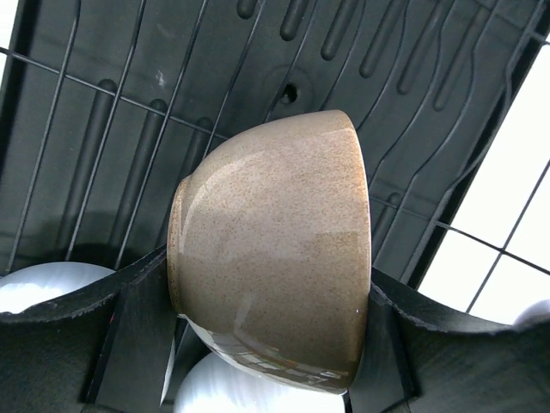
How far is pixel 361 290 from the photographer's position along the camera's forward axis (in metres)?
0.091

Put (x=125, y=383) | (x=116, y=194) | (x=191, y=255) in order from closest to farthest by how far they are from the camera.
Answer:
1. (x=125, y=383)
2. (x=191, y=255)
3. (x=116, y=194)

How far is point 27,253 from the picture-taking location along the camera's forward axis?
0.208m

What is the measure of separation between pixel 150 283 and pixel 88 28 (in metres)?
0.163

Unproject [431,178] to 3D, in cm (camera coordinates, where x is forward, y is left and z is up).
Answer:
(25.7, -12.1, 2.3)

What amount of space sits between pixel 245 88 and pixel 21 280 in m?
0.166

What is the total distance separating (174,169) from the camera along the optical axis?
0.720ft

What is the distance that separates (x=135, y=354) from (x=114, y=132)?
0.156 metres

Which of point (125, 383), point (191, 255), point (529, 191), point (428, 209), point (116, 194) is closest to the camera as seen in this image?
point (125, 383)

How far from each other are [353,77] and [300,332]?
0.619 ft

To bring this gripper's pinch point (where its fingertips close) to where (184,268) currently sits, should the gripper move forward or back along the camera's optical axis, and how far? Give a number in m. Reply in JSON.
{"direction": "back", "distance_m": 0.041}

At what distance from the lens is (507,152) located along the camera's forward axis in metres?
0.295

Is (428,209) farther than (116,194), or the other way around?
(428,209)

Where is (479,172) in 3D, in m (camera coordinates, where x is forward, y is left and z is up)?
(0.295, -0.183, 0.032)

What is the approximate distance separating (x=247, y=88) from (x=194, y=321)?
0.157 m

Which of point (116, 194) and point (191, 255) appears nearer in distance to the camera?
point (191, 255)

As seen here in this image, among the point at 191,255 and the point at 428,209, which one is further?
the point at 428,209

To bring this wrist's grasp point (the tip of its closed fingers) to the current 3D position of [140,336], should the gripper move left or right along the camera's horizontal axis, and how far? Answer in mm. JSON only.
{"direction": "left", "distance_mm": 31}

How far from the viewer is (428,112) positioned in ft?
0.799

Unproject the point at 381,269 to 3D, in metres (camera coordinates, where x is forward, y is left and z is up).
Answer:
(0.271, -0.087, -0.049)

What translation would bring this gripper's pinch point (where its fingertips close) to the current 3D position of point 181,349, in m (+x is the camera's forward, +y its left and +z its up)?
(0.101, 0.063, -0.088)

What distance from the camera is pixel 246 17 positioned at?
8.07 inches

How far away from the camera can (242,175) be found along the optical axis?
0.105 metres

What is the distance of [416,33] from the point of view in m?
0.227

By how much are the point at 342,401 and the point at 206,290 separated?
15.4 cm

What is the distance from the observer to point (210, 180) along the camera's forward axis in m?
0.109

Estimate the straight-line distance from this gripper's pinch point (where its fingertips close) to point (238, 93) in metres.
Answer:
0.116
